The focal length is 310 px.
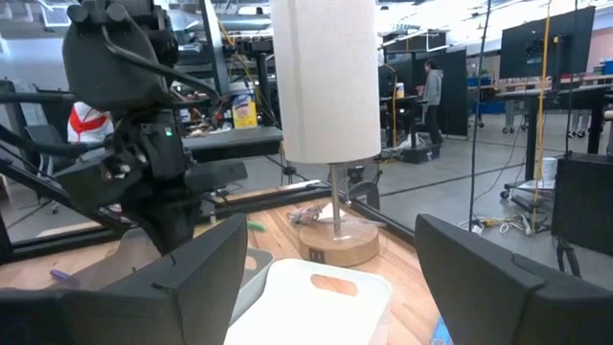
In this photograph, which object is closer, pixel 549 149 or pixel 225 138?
pixel 225 138

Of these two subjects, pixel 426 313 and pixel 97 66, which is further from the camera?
pixel 426 313

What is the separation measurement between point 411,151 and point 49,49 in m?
5.901

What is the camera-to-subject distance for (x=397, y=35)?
501.7 cm

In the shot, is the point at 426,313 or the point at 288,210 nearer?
the point at 426,313

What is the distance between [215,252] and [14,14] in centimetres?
673.6

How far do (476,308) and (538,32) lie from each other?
10.571 ft

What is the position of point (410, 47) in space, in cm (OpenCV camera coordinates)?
(175.5, -208.5, 503.5)

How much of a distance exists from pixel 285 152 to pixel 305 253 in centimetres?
17.3

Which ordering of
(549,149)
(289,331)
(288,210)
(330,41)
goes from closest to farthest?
(289,331) → (330,41) → (288,210) → (549,149)

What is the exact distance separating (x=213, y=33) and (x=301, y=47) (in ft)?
2.448

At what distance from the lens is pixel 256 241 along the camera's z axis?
2.021 feet

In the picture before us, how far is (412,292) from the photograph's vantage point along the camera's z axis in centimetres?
41.4

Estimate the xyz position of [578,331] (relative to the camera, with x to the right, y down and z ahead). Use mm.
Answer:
(46, 26, 51)

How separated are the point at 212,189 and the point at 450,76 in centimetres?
504.9

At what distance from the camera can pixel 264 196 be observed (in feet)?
2.792

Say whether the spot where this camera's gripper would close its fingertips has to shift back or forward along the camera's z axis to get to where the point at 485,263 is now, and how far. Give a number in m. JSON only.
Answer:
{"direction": "back", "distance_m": 0.037}

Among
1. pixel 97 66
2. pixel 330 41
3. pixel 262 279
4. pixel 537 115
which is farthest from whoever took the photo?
pixel 537 115

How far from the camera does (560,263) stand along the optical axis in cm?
181.7

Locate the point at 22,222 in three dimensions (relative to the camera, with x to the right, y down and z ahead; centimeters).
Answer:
(-328.7, 55.8, 359.2)

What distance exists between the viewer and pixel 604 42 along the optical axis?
3.140 meters

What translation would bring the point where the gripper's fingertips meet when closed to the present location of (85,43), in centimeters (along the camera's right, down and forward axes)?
(-16.5, -11.2, 10.8)

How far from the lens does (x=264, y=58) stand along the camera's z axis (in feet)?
4.722

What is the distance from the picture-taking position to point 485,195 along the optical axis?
10.481 ft

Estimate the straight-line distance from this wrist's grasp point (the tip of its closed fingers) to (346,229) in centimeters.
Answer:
44.6

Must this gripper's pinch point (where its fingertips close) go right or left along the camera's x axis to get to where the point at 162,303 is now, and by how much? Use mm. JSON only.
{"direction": "left", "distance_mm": 34}

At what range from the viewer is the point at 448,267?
8.6 cm
